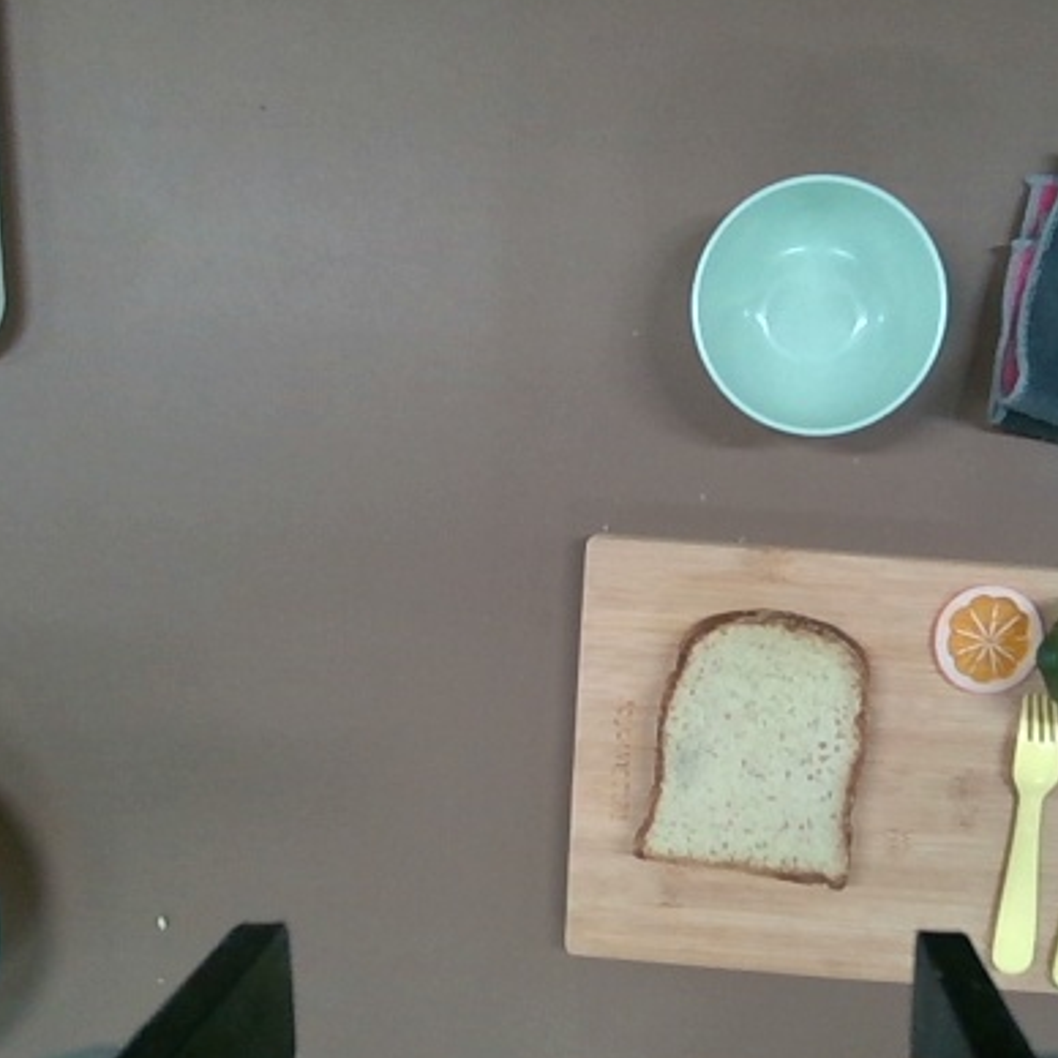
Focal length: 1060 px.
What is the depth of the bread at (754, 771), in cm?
58.9
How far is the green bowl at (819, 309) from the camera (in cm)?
49.5
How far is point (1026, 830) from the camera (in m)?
0.56
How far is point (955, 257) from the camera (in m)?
0.54
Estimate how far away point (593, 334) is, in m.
0.55
